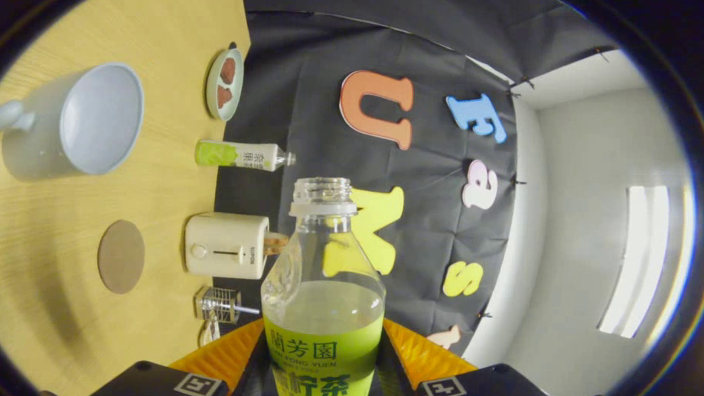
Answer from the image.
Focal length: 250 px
is the camera less than 1600 mm away from the spot at (x=456, y=243)
Return JSON. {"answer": true}
What's the z-distance of the spot at (x=410, y=134) from the camera, in millimetres? Return JSON. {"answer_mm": 862}
Identify whichever of the spot at (x=172, y=184) and the spot at (x=285, y=326) lies farther from the camera. Return JSON. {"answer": "spot at (x=172, y=184)"}
